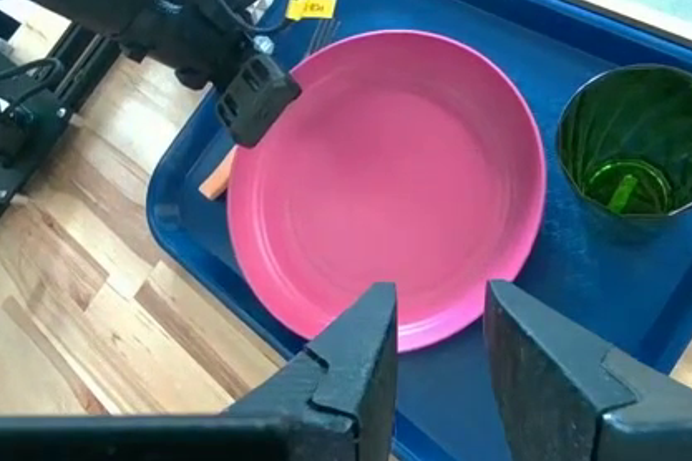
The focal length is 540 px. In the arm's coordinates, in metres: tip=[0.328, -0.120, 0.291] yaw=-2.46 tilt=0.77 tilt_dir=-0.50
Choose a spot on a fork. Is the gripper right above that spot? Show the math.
Fork: at (213, 186)
Spot straight below the gripper: (561, 371)
Error right in the picture ≈ -0.288 m
Error up in the picture ≈ 0.167 m
Picture right, in the arm's axes = (cos(yaw), sin(yaw)) = (cos(-2.46), sin(-2.46)) = (-0.777, -0.630)
Picture up, in the arm's axes = (-sin(yaw), cos(yaw)) = (0.630, -0.777)
Move = error right × picture right + error up × picture up = -0.288 × (-0.777, -0.630) + 0.167 × (0.630, -0.777) = (0.329, 0.052) m
Goal = tip + move = (0.328, -0.120) + (0.329, 0.052) = (0.657, -0.068) m
Distance to move = √(0.329² + 0.052²) = 0.333 m
Lined up (within 0.02 m)? 0.333 ≥ 0.02, so no
